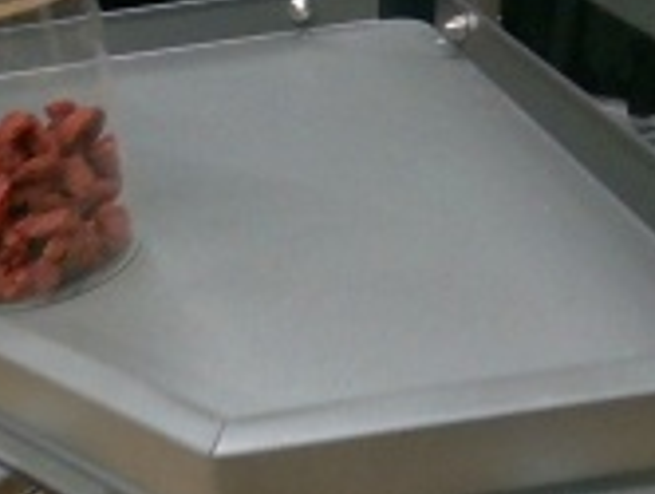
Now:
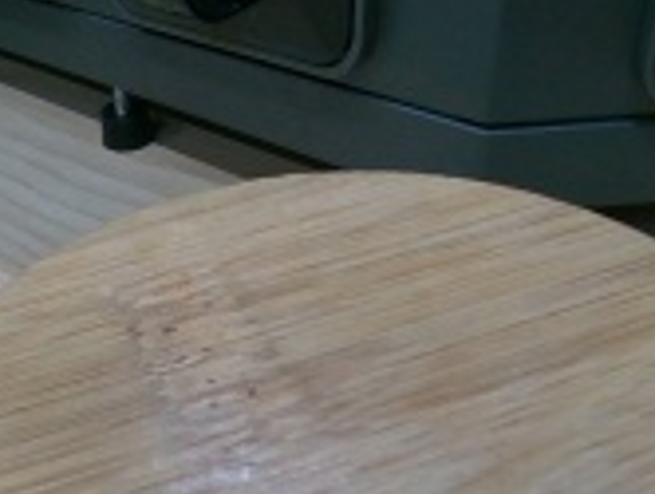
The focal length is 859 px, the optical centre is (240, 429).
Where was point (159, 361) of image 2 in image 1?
out of view
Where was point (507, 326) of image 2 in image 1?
out of view
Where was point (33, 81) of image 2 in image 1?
out of view
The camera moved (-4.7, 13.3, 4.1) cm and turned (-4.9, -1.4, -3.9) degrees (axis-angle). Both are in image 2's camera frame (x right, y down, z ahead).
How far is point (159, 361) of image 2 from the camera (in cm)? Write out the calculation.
Match in image 1: out of view, so can't triangulate
Estimated depth ≈ 6.3 cm
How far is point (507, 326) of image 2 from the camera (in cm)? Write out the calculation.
Match in image 1: out of view, so can't triangulate
Estimated depth ≈ 6.3 cm
